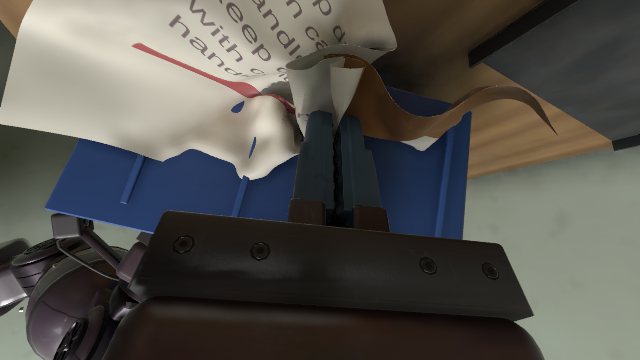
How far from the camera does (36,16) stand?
0.300ft

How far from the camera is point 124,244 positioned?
76.5cm

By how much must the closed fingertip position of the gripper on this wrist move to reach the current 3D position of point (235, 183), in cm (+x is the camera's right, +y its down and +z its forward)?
(-5.2, 2.1, 1.6)

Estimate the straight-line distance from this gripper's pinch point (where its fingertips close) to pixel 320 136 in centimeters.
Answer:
2.8

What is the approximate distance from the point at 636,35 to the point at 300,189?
23.4 cm

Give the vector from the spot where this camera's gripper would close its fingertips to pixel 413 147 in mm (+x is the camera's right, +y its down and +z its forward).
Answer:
(55, -2, 32)

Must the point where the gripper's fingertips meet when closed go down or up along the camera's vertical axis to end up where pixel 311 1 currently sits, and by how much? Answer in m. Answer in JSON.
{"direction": "up", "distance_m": 0.054}

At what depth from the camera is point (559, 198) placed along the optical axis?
0.345m

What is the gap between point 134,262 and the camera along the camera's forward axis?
22.1 cm

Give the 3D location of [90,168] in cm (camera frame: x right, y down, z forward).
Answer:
(-12.5, -0.6, 13.9)

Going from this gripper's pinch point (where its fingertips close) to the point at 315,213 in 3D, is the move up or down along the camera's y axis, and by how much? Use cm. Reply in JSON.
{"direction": "down", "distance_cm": 2.9}

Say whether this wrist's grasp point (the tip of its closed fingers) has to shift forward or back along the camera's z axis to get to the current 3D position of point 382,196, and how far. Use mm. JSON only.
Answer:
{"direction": "forward", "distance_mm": 23}

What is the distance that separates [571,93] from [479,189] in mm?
258

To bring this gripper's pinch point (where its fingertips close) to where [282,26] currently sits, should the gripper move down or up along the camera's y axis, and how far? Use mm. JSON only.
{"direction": "up", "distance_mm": 45}

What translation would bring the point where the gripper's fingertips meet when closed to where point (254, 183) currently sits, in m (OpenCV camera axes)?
(-0.042, 0.021, 0.017)

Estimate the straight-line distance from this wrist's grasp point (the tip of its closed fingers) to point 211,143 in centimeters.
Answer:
6.8

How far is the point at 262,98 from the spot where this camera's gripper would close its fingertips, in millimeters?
48

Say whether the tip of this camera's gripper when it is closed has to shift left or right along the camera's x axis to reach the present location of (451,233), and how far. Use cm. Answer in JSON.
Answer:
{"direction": "right", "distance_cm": 7.5}

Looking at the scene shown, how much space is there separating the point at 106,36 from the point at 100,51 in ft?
0.034

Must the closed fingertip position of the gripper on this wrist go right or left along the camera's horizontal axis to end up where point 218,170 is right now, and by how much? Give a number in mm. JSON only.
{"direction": "left", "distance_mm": 62}
